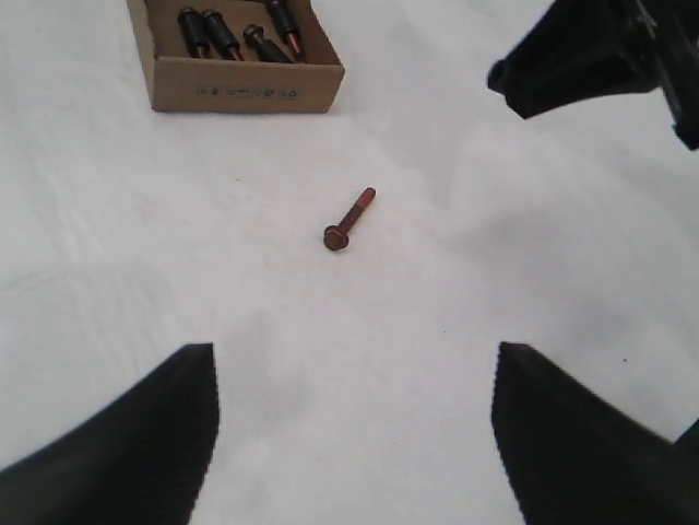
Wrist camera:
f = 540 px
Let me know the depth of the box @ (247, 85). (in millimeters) ~413 mm
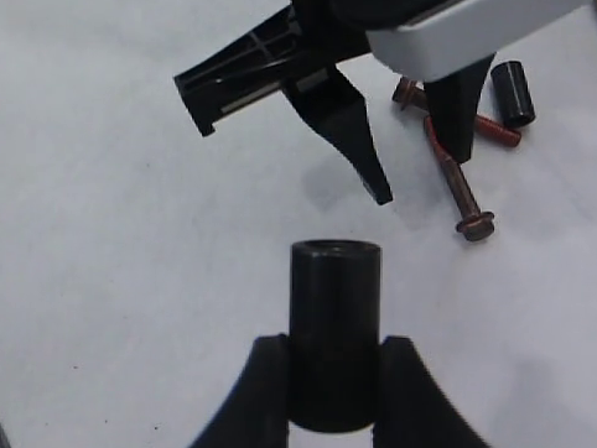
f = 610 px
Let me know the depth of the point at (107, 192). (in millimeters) ~340 mm
